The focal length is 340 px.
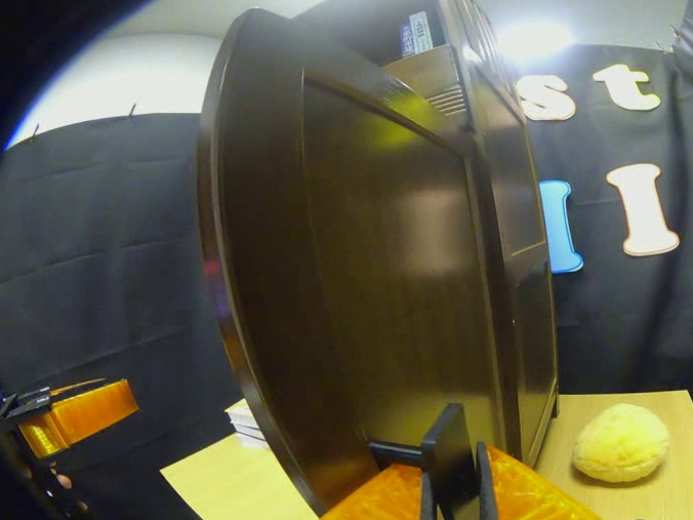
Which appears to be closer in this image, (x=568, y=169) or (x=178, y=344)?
(x=568, y=169)

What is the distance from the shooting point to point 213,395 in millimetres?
1293

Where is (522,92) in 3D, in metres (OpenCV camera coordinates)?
(0.536, -0.704, 0.907)

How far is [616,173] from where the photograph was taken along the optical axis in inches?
28.20

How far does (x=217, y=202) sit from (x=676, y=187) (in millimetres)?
1121

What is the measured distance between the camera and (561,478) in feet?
1.18

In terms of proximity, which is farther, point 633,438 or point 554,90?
point 554,90

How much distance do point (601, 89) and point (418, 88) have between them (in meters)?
0.94

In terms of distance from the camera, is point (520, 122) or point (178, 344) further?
point (178, 344)

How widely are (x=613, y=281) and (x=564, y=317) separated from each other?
0.661ft

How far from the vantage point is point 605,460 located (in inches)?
11.81

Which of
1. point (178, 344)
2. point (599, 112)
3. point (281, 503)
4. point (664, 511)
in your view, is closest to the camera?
point (664, 511)

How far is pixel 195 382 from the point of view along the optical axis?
1264 mm

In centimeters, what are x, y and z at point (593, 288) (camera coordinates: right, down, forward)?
(70.7, 7.5, 75.7)

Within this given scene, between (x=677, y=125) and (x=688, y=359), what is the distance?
34.78 inches

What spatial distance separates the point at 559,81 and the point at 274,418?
128.9cm

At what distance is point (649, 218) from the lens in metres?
0.65

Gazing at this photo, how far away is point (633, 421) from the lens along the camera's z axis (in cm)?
31.6

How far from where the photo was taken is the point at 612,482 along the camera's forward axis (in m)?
0.29

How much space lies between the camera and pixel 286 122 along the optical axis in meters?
0.11

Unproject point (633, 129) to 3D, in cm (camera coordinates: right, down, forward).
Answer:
(82.5, -53.6, 67.4)

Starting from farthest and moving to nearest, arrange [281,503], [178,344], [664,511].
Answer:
1. [178,344]
2. [281,503]
3. [664,511]
